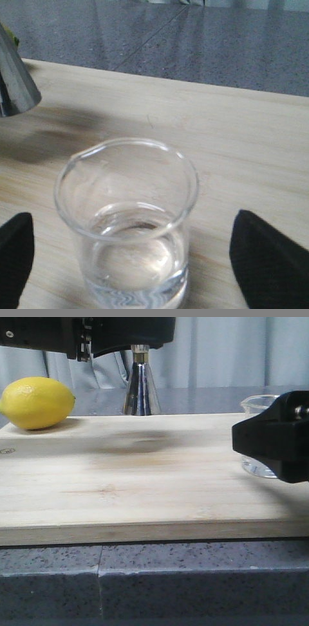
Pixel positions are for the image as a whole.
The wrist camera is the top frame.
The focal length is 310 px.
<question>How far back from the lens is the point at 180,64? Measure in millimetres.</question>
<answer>370 mm</answer>
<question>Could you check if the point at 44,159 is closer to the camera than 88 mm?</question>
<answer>no</answer>
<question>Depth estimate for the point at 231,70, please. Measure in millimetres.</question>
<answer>355 mm</answer>
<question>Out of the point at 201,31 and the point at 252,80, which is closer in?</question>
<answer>the point at 252,80</answer>
